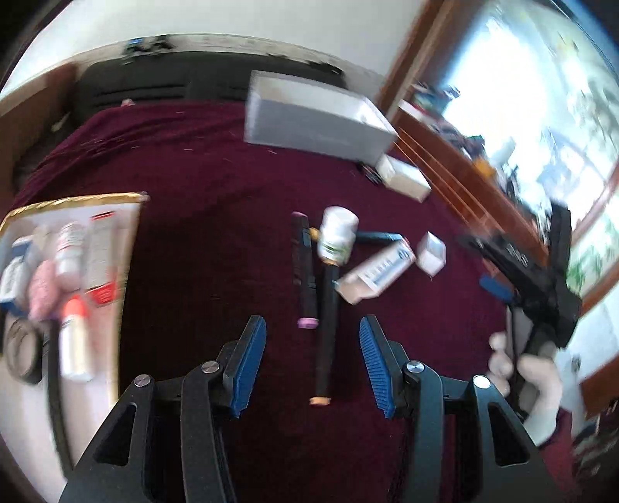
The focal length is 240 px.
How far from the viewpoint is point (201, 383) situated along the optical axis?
6.5cm

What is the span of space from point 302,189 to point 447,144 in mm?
965

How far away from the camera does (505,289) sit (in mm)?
231

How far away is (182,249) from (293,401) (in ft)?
0.586

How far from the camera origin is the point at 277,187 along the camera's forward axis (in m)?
0.334

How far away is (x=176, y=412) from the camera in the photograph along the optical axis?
61 mm

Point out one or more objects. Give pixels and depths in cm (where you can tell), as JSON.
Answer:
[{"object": "gold-rimmed tray", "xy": [73, 201]}, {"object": "white bottle", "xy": [337, 234], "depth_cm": 24.3}]

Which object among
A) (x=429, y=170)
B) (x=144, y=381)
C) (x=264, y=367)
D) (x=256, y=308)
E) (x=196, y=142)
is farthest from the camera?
(x=429, y=170)

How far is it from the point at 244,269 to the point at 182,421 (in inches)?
7.45

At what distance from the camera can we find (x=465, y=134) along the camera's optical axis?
0.908 meters

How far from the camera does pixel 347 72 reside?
1293 millimetres

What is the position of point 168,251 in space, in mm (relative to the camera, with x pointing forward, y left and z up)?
(210, 144, 10)

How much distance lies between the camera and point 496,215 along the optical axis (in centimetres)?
73.7

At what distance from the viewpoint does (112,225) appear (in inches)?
6.80

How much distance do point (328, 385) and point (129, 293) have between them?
7.60 inches

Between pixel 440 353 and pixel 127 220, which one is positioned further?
pixel 440 353

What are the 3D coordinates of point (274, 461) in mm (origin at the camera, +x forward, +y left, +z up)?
(130, 27, -150)

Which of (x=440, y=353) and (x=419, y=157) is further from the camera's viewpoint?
(x=419, y=157)
